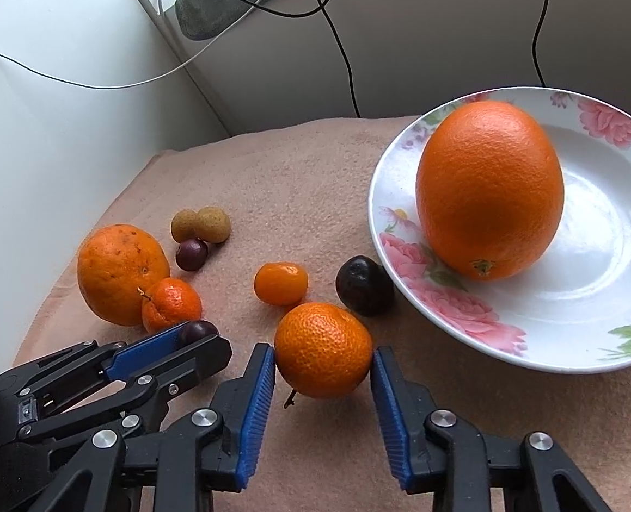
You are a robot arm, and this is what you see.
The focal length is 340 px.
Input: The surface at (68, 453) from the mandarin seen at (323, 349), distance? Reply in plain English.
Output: I get 9.8 cm.
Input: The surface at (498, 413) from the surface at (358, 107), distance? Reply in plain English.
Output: I get 39.7 cm.
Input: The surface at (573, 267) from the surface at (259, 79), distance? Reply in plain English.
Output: I get 45.5 cm.
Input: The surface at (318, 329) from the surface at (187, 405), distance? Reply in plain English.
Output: I get 10.2 cm.
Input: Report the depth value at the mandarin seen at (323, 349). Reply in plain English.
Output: Somewhere near 10.8 cm.
